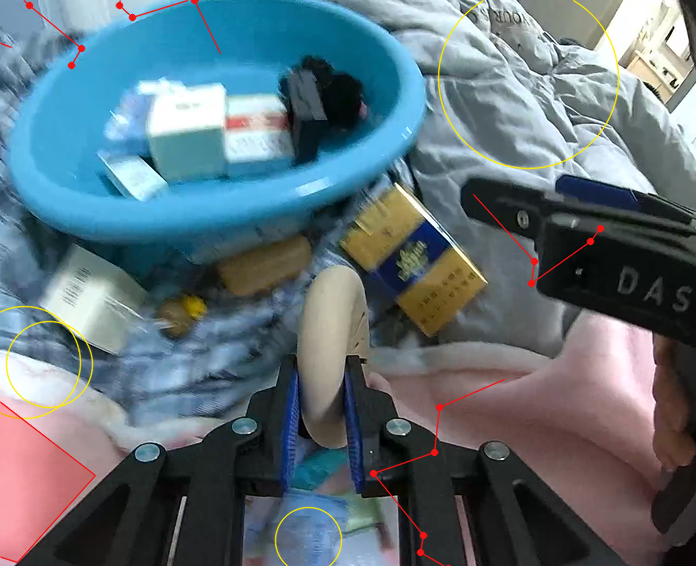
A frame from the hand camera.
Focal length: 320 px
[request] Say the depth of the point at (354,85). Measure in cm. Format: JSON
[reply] {"estimate_cm": 24.4}
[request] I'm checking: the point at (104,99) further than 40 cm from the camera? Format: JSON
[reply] {"estimate": false}
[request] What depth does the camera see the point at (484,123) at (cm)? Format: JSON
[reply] {"estimate_cm": 23.0}
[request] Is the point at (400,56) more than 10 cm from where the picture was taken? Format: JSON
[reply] {"estimate": true}
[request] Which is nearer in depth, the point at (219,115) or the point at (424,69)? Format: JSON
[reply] {"estimate": "point at (219,115)"}
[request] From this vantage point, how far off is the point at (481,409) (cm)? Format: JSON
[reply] {"estimate_cm": 17.8}
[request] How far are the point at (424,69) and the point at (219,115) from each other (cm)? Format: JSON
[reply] {"estimate_cm": 19.7}
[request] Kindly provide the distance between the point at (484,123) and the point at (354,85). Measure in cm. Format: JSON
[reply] {"estimate_cm": 11.7}
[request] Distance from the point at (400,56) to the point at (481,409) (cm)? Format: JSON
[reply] {"estimate_cm": 27.9}
